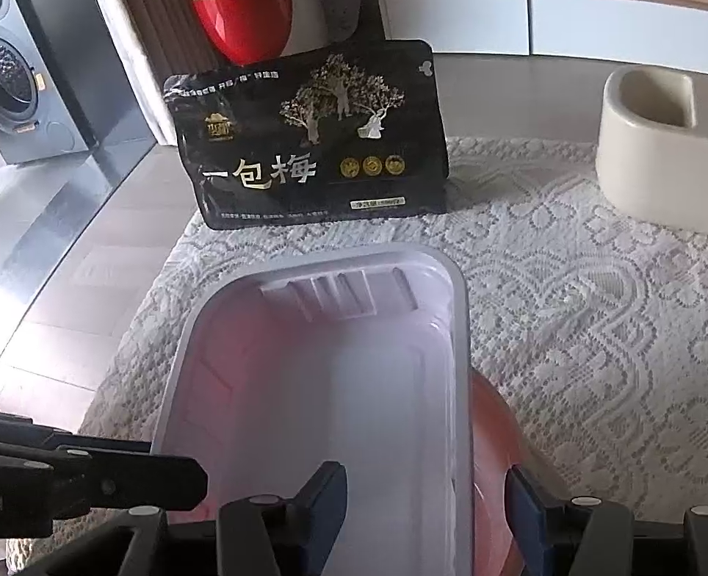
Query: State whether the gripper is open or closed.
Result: The gripper is open.
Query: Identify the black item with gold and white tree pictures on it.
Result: It is a packaged food bag with Chinese writing on it.
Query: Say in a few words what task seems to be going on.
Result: Handling a plastic tray
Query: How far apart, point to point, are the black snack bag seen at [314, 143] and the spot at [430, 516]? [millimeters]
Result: 354 mm.
